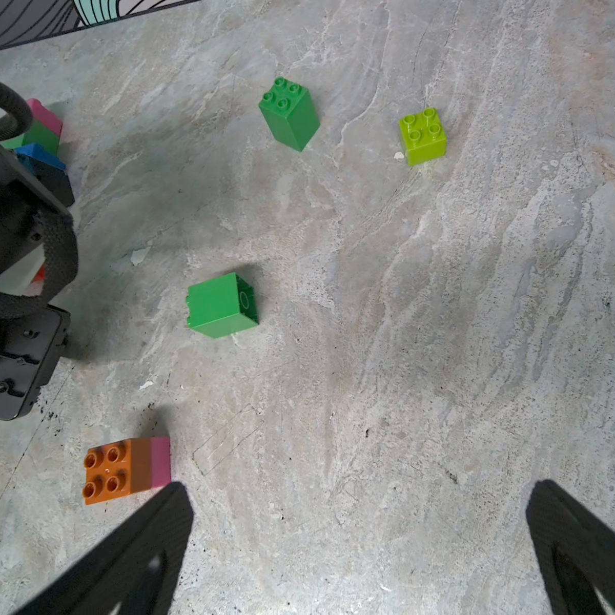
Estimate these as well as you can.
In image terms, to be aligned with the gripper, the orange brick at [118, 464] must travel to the right.
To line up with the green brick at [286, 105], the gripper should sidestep left.
